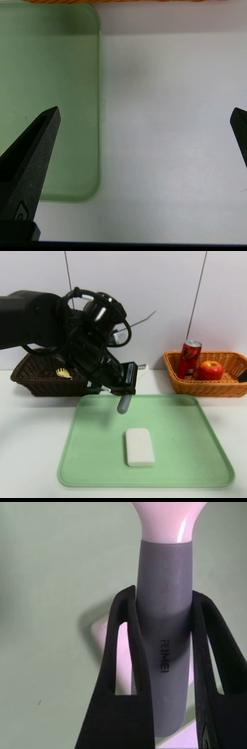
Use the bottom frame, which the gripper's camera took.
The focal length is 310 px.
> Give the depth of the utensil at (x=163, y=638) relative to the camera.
14.4cm
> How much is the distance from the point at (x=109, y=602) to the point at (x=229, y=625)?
12.5cm
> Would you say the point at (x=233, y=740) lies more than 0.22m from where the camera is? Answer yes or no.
no
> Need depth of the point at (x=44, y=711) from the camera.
25.1cm
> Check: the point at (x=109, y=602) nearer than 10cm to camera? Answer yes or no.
no
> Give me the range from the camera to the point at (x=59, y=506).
23.2cm
